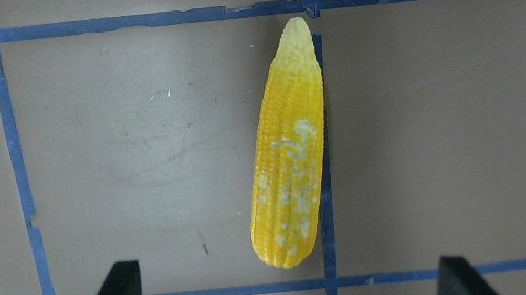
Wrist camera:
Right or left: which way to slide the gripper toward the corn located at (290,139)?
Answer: Right
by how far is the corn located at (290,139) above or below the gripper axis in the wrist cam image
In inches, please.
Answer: 0.3 inches up
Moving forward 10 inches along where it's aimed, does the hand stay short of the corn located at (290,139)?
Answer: Nope
